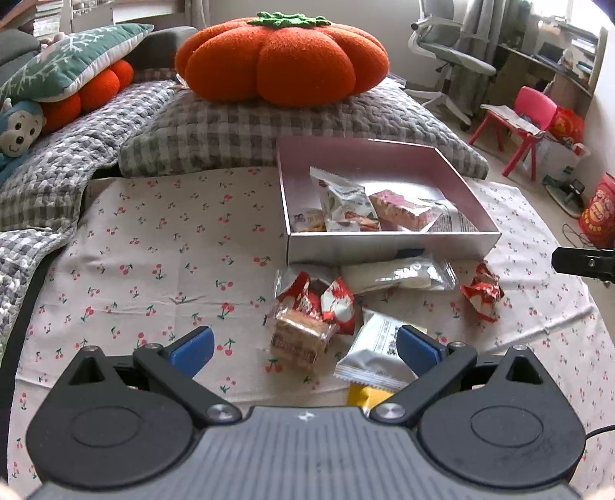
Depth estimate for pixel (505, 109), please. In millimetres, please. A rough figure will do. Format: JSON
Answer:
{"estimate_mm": 1157}
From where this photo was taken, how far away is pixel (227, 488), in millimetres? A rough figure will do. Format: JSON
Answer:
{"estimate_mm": 37}
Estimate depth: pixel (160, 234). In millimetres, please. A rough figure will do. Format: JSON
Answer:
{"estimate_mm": 303}
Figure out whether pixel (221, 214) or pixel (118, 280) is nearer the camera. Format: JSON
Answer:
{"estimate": "pixel (118, 280)"}
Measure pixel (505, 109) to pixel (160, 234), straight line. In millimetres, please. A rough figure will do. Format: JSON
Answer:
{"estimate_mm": 1780}
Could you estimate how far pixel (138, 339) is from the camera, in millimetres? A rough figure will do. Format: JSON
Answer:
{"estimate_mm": 219}
